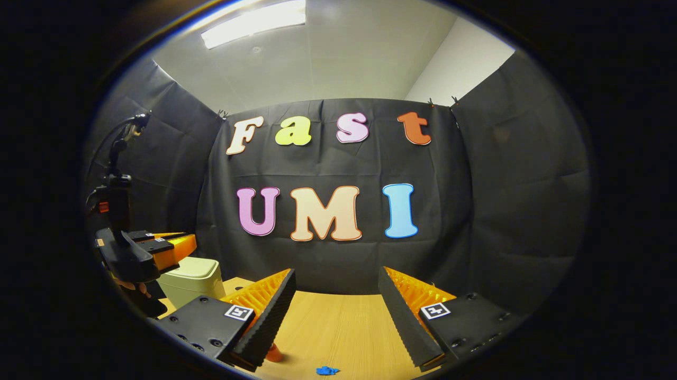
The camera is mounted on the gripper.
> Work out how far the spot at pixel x=252, y=215 is from the camera's viewpoint. I need it in cm.
around 86.6 cm
> Which lies at the greater depth: the spot at pixel x=416, y=121 or the spot at pixel x=422, y=181?
the spot at pixel x=416, y=121
> At what distance from the camera does the spot at pixel x=443, y=228 appear (cm)?
around 73.7 cm
